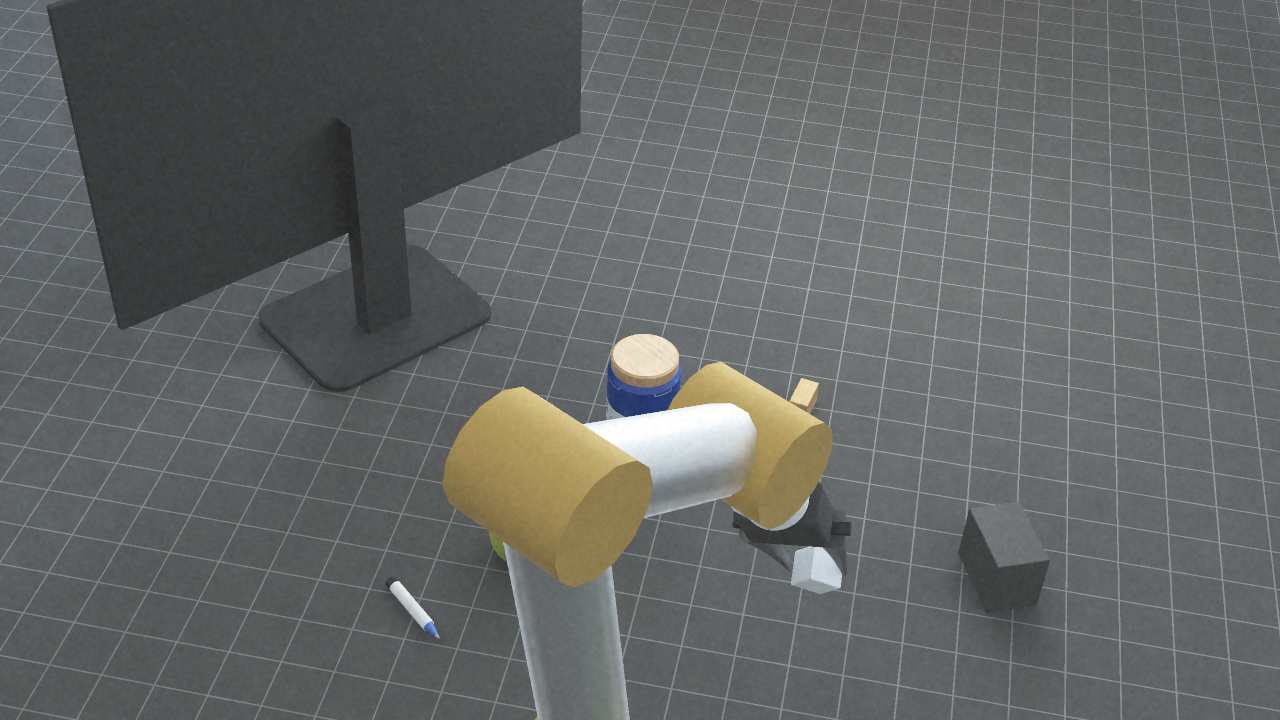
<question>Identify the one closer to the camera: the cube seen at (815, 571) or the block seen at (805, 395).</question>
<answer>The cube</answer>
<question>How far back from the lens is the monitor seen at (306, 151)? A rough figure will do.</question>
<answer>1.7 meters</answer>
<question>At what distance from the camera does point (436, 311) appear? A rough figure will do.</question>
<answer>1.9 meters</answer>
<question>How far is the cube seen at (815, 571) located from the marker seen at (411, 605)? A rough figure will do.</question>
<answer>0.4 meters</answer>
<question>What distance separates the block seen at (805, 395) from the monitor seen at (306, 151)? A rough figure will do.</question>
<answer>0.6 meters</answer>
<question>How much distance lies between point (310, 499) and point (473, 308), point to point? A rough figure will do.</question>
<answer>0.3 meters</answer>
